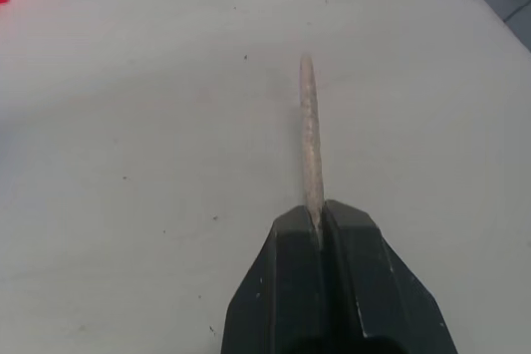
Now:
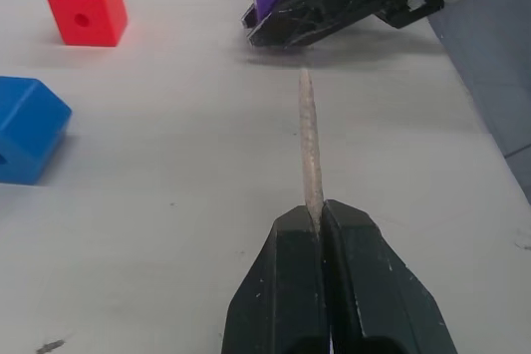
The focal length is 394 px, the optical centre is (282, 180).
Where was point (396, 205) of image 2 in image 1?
[394, 114]
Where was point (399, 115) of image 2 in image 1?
[372, 5]
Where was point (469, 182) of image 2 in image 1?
[474, 67]
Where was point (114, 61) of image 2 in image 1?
[10, 21]
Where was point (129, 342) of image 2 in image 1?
out of view
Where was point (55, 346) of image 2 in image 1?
out of view
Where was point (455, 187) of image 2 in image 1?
[459, 76]
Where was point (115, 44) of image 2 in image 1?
[5, 0]
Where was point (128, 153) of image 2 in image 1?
[53, 129]
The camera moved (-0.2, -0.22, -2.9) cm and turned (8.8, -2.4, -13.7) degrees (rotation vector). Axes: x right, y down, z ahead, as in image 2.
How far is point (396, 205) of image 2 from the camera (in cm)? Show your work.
In image 1: (394, 114)
Lens distortion: small
Without the rotation = (394, 114) rotated by (-8.8, 2.4, 13.7) degrees = (416, 204)
Parallax in x = 416 − 396 = 20 px
Pixels from centre = 416 − 282 = 134 px
Depth = (focal length × move right − pixels from centre × move ahead) / parallax = (394 × (-0.2) − 134 × (-2.9)) / 20 = (-78.8 − (-388.6)) / 20 = 309.8 / 20 = 15.5 cm
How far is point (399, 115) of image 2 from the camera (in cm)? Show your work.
In image 1: (372, 5)
Lens distortion: small
Without the rotation = (372, 5) rotated by (-8.8, 2.4, 13.7) degrees = (415, 98)
Parallax in y = 98 − 115 = -17 px
Pixels from centre = 98 − 180 = -82 px
Depth = (focal length × move down − pixels from centre × move ahead) / parallax = (394 × (-0.22) − (-82) × (-2.9)) / (-17) = (-86.68 − 237.8) / (-17) = -324.48 / (-17) = 19.1 cm
